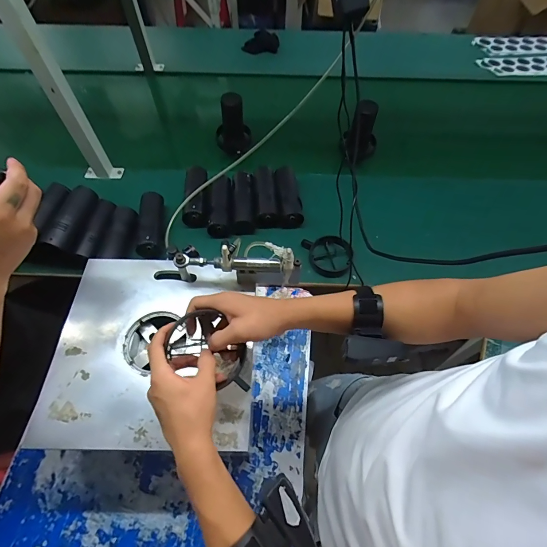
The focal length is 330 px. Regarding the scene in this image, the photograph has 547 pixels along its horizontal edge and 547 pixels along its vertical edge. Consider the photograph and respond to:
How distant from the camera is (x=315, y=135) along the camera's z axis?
980 mm

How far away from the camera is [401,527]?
0.272 m

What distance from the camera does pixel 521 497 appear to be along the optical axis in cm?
18.7

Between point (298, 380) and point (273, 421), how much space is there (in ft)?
0.290

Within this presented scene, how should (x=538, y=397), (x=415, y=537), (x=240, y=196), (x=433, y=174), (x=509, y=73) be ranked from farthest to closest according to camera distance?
(x=509, y=73), (x=433, y=174), (x=240, y=196), (x=415, y=537), (x=538, y=397)

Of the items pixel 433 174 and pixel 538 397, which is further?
pixel 433 174

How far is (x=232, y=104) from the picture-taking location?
860 millimetres

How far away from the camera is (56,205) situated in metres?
0.734

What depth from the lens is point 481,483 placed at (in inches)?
8.34

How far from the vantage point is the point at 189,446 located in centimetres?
32.1

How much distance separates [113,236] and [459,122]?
3.226 ft

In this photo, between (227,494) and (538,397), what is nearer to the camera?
(538,397)

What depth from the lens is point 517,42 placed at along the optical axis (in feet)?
4.075

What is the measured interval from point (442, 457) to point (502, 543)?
0.062 meters

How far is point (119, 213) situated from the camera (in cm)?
78.1

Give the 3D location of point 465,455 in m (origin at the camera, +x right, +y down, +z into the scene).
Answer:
(0.134, 0.127, 0.229)

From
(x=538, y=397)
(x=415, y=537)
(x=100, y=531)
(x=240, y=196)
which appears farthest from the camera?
(x=240, y=196)

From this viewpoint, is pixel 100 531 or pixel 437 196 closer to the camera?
pixel 100 531

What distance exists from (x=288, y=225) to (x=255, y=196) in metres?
0.107

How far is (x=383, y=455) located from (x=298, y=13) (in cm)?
283.2

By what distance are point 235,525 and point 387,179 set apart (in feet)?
2.842

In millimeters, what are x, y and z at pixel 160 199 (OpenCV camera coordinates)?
(-284, -186, 828)

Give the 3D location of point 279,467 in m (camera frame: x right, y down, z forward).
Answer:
(0.010, 0.331, 0.561)
